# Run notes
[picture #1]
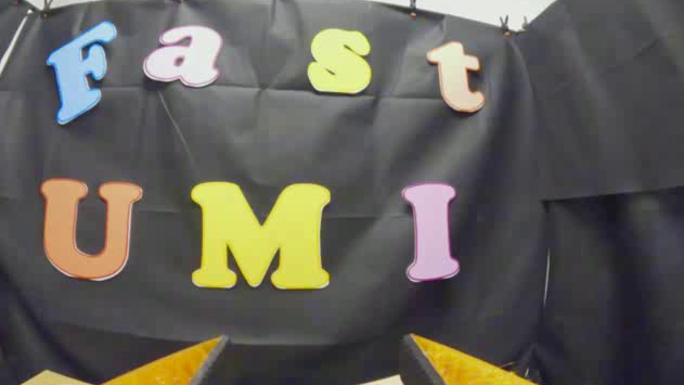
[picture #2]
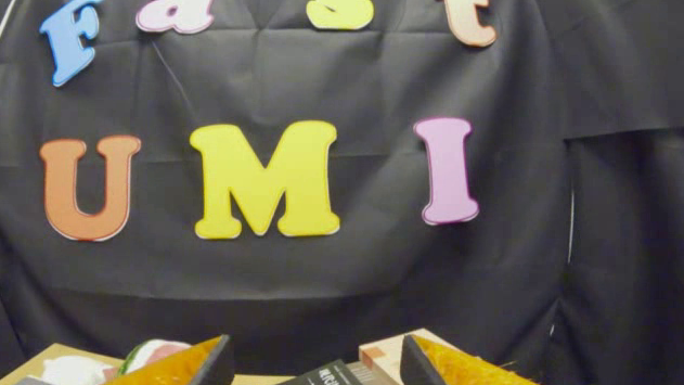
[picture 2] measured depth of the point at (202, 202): 32.0 in
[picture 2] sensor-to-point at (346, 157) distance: 34.2 in
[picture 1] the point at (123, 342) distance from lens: 28.4 in
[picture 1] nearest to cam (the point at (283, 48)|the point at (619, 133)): the point at (619, 133)
